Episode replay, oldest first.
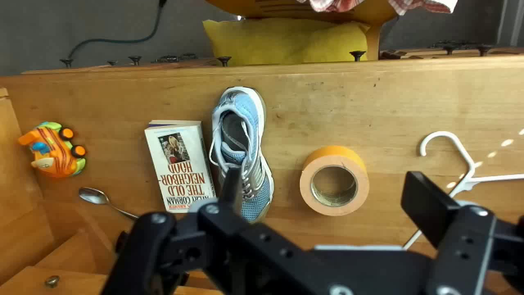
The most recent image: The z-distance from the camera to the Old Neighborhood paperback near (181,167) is 569 mm.
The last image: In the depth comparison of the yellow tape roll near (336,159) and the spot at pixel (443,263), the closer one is the spot at pixel (443,263).
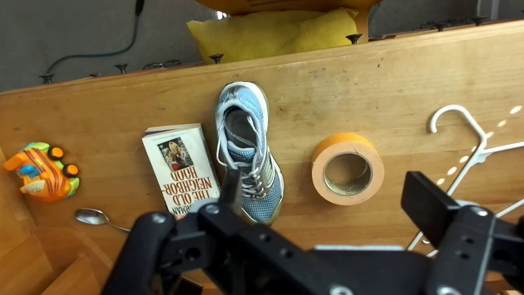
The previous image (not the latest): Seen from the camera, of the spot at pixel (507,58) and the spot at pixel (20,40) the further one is the spot at pixel (20,40).
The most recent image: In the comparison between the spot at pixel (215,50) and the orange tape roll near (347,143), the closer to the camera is the orange tape roll near (347,143).
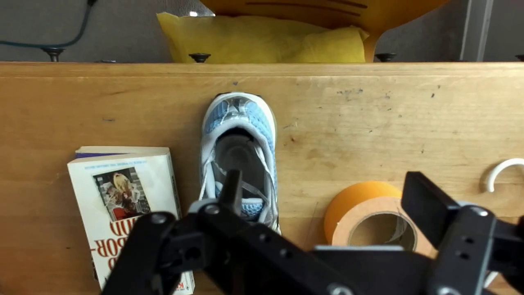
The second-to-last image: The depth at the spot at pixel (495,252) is 113 mm.
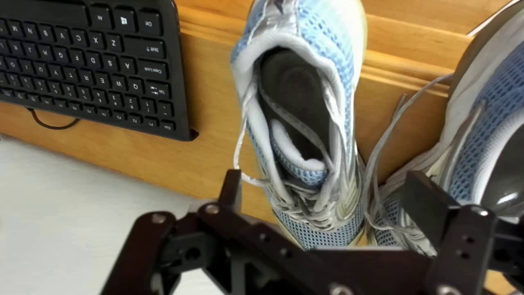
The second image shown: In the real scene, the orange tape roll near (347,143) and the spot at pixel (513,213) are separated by 343 mm, point to point.
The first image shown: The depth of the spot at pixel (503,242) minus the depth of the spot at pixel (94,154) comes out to -545 mm.
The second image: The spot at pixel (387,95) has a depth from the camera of 496 mm.
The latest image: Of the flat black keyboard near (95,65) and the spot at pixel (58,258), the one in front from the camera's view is the flat black keyboard near (95,65).
